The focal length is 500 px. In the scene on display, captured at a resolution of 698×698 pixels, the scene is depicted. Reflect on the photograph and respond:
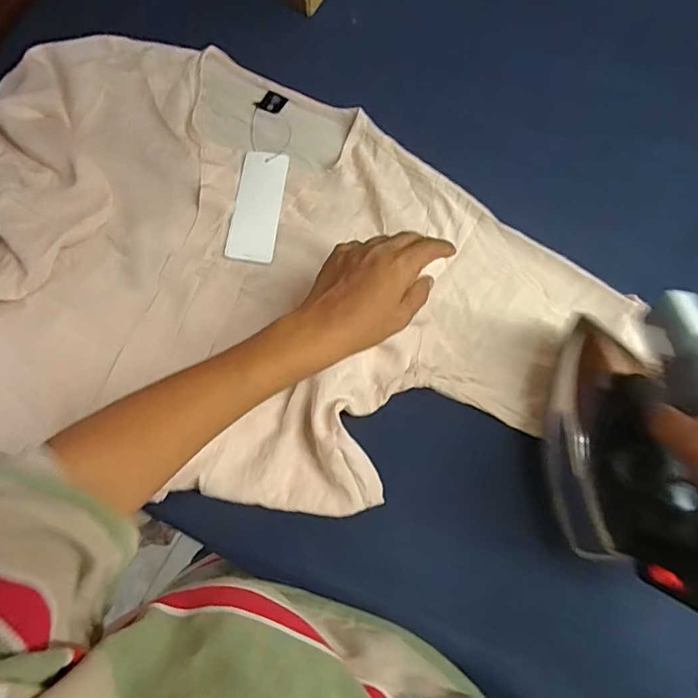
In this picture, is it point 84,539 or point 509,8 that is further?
point 509,8

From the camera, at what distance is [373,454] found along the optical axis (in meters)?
0.495

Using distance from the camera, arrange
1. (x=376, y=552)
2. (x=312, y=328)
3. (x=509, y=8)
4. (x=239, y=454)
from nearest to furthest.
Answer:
1. (x=312, y=328)
2. (x=239, y=454)
3. (x=376, y=552)
4. (x=509, y=8)

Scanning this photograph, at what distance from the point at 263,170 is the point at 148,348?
0.216 meters

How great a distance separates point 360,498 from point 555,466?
0.528 feet

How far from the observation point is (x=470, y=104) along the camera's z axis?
0.632 meters

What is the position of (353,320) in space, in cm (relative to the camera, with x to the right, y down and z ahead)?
(0.2, -1.9, 34.9)

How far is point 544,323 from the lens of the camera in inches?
19.37

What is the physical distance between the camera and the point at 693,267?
0.554 meters

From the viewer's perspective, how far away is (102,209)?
0.486 metres

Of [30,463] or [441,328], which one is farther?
[441,328]

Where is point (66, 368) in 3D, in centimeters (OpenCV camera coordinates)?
(-26.7, 1.8, 45.3)

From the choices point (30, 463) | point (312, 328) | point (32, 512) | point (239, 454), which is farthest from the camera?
point (239, 454)

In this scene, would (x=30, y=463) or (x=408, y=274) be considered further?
(x=408, y=274)

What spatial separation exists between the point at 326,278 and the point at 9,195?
34.1 centimetres

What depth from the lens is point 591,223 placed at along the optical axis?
606mm

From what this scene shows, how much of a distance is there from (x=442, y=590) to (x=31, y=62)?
2.219 ft

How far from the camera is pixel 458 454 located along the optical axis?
1.609 feet

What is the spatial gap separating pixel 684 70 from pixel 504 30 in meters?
0.196

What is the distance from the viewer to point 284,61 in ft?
2.043

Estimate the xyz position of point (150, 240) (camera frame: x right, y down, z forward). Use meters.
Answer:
(-0.197, -0.107, 0.484)

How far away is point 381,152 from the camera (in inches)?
20.83

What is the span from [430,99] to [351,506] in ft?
1.605
